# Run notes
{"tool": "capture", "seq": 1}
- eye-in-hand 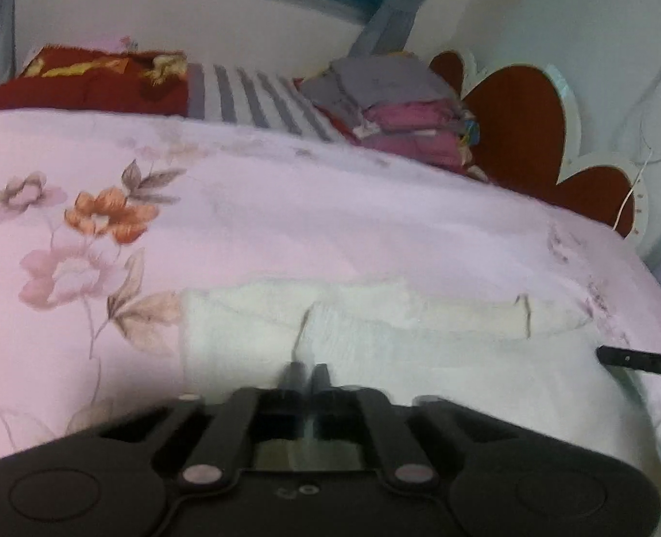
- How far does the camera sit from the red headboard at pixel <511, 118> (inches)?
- around 51 in
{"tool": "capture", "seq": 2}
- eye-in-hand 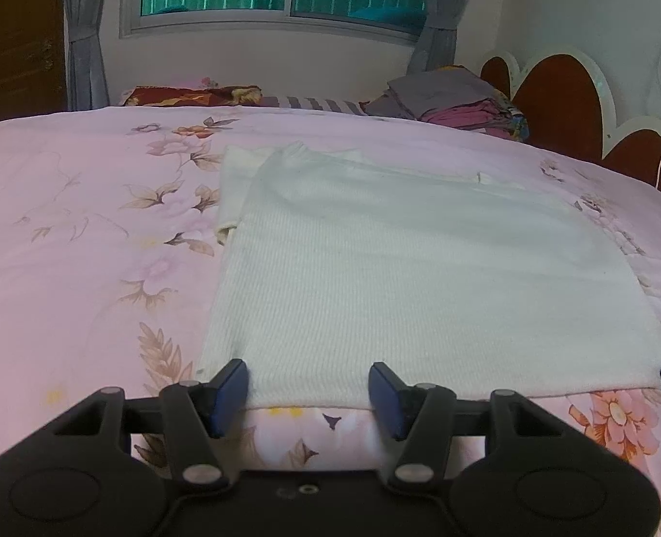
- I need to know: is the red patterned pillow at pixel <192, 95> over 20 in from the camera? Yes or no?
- yes
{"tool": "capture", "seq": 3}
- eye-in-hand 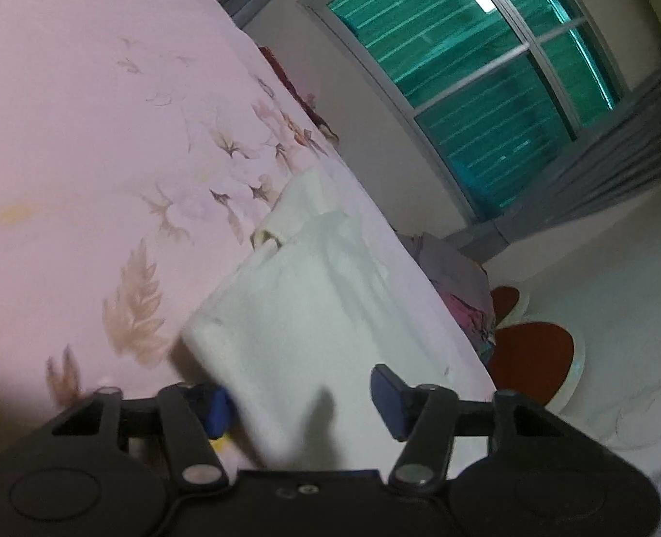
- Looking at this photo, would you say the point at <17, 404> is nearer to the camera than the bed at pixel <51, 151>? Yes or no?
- yes
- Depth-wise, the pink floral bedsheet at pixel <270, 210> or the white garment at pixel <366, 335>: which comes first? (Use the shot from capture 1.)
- the white garment
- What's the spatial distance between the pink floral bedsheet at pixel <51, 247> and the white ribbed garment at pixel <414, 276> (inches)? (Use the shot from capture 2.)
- around 10 in
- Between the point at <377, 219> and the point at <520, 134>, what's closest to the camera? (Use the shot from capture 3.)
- the point at <377, 219>
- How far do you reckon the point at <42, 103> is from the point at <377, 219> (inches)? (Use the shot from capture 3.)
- around 17 in
